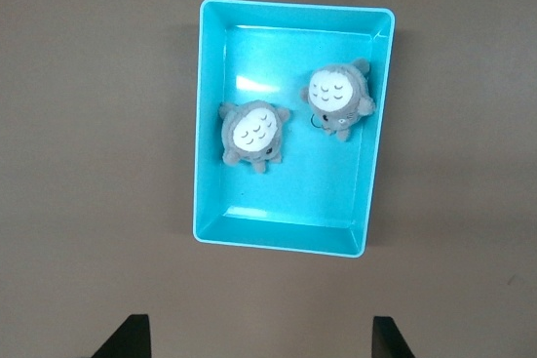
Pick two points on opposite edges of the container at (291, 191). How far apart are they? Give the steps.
Actual span ≈ 32.5 cm
Edges: (283, 250), (298, 5)
Span in pixels = √((298 − 283)² + (250 − 5)²) = 245 px
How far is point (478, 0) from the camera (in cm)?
53.2
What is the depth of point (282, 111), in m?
0.58
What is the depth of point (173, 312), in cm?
67.9
